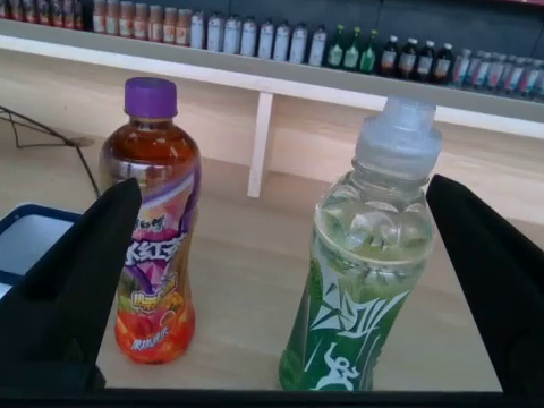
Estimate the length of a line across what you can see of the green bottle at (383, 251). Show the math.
Real span ≈ 5.4 cm
Endpoints: (312, 236), (425, 261)
Span in pixels = sqrt((425 - 312)^2 + (261 - 236)^2) = 116 px
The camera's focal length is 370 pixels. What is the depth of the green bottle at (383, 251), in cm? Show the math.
Distance from the camera = focal length * real span / span in pixels = 370 * 5.4 / 116 = 17.2 cm
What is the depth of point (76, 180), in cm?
52.6
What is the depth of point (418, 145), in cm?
15.7
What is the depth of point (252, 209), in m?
0.503
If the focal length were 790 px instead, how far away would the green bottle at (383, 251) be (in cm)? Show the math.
Distance from the camera = focal length * real span / span in pixels = 790 * 5.4 / 116 = 36.8 cm
